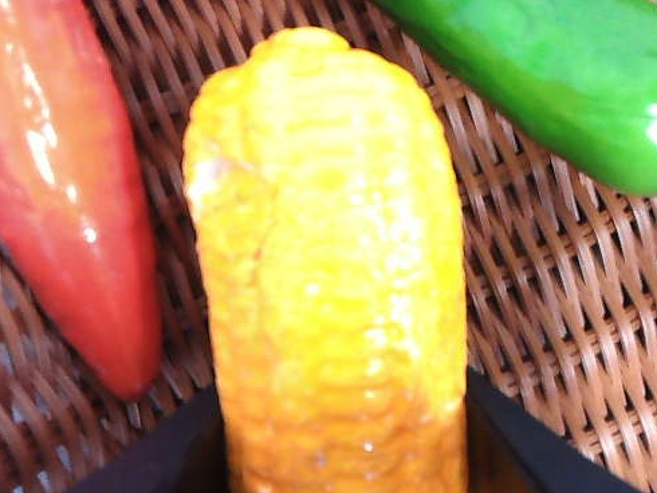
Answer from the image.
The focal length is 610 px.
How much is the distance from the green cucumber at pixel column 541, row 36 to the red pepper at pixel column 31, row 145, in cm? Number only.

9.3

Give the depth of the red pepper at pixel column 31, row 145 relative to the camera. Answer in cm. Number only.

11.1

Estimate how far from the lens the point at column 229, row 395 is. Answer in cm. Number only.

9.3

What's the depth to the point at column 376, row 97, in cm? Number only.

8.7

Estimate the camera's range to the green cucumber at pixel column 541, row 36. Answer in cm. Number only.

10.9

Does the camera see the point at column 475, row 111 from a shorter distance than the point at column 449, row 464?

No.

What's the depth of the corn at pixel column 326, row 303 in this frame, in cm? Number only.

8.5

